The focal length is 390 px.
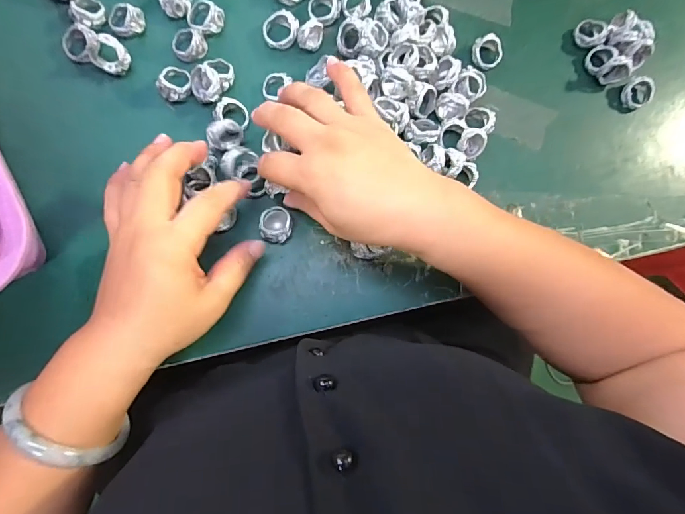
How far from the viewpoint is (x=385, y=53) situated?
0.324 meters

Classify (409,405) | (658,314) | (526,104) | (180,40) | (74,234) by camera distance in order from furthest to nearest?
(526,104)
(180,40)
(74,234)
(658,314)
(409,405)

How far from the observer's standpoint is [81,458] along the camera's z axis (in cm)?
21.7

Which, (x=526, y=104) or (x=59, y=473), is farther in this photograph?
(x=526, y=104)

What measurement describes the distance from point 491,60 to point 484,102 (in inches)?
1.68

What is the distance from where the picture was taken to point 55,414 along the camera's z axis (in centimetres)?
21.6

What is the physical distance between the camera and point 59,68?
12.45 inches

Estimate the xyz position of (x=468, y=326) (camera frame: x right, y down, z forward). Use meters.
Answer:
(0.131, 0.072, 0.405)

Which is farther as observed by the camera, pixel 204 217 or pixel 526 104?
pixel 526 104

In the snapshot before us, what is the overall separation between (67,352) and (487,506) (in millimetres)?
233

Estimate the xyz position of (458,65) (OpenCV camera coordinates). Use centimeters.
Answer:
(9.8, -16.2, 32.9)

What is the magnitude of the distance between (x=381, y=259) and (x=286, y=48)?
7.88 inches

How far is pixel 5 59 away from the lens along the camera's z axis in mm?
312

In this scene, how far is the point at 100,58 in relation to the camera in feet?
1.025

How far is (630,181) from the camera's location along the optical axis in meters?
0.355

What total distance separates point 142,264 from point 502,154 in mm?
300

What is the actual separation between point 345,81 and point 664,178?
31.1 cm

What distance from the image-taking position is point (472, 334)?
405mm

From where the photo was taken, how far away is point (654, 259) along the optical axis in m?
1.058

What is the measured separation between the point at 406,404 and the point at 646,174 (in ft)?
1.088

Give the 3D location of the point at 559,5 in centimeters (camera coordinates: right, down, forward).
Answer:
(20.8, -24.1, 37.4)

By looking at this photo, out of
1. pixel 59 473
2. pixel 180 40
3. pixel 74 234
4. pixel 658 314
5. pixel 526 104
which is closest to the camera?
pixel 59 473

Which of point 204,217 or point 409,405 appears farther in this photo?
point 204,217
